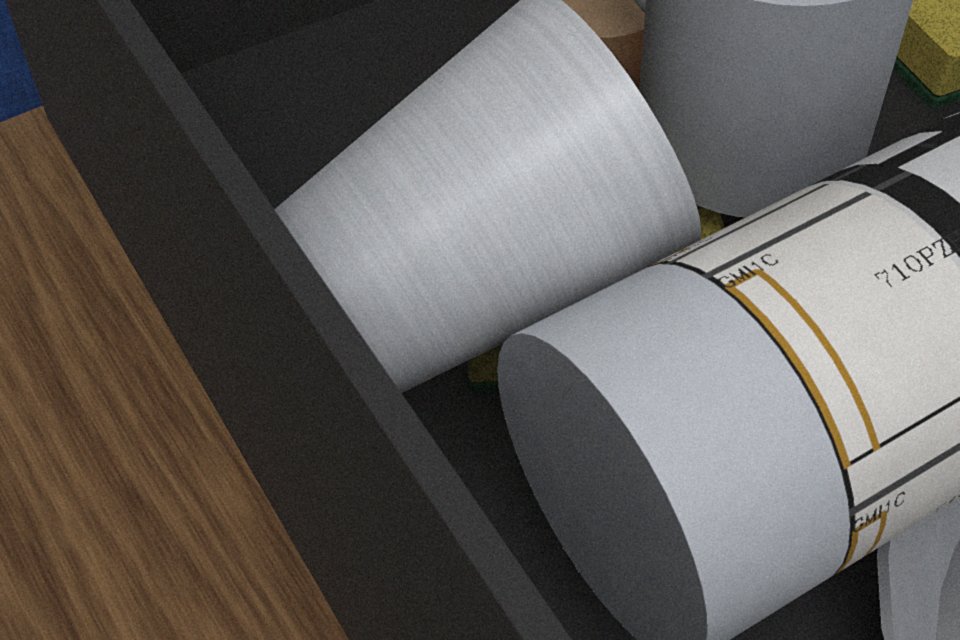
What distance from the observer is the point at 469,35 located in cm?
54.0

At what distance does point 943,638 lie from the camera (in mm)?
370

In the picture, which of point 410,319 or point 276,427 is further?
point 276,427

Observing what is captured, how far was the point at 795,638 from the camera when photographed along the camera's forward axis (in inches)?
14.74

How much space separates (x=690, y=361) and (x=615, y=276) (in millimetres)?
52

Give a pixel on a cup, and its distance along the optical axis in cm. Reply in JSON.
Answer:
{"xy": [494, 196], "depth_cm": 30.0}

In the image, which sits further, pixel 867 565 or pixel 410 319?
pixel 867 565

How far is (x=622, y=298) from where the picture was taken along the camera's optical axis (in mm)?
295

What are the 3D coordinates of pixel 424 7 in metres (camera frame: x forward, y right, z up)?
(0.552, -0.024, 0.136)

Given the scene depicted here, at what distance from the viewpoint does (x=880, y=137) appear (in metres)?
0.503

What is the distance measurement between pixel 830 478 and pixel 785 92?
0.125 meters

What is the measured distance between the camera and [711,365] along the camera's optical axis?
0.901ft

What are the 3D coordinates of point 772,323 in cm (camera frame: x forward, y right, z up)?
(28.1, 6.5, -0.1)

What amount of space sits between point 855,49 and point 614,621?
0.178 m

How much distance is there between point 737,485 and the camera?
0.268 m

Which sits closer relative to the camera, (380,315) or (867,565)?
(380,315)

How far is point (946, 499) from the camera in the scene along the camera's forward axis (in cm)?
30.5

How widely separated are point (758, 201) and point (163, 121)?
19.2 cm
